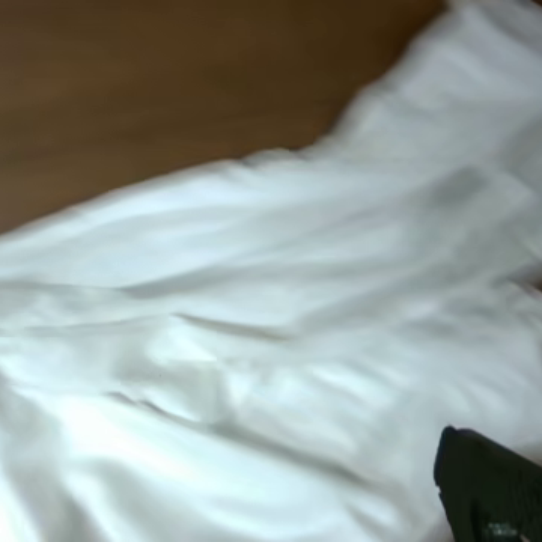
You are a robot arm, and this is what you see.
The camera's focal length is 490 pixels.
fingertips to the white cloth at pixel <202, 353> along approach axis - 16.3 centimetres
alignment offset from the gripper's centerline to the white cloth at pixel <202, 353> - 0.7 centimetres left, 8.8 centimetres down
